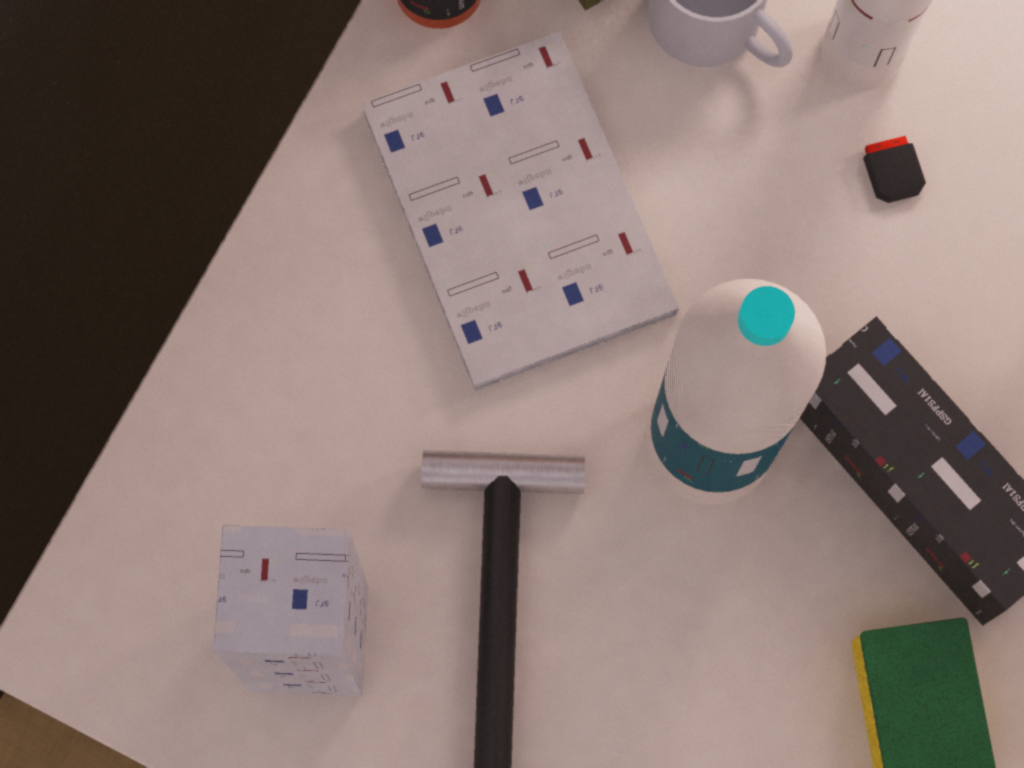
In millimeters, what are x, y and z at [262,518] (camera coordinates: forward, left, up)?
(1448, 170, -92)

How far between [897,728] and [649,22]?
1.748 feet

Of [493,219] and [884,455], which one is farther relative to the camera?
[493,219]

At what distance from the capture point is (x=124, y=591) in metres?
1.434

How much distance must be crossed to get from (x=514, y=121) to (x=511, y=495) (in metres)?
0.272

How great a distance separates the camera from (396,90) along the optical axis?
4.958 feet

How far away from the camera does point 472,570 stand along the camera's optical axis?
1.440 meters

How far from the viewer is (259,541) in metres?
1.236

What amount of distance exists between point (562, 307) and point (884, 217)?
0.792ft

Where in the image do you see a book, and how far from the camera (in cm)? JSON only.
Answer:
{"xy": [519, 210], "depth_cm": 148.9}

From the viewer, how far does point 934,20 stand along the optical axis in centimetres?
154.8

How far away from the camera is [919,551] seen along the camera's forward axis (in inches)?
56.74

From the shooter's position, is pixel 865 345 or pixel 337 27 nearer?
pixel 865 345

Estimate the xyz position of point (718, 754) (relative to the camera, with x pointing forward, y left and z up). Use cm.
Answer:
(141.1, -13.7, -24.6)

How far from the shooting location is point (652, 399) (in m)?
1.472

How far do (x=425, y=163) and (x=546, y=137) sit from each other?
8.8cm

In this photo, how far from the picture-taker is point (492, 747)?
1.385 meters

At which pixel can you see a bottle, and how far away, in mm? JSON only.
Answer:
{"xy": [733, 389], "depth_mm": 1211}

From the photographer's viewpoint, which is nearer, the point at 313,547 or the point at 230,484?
the point at 313,547
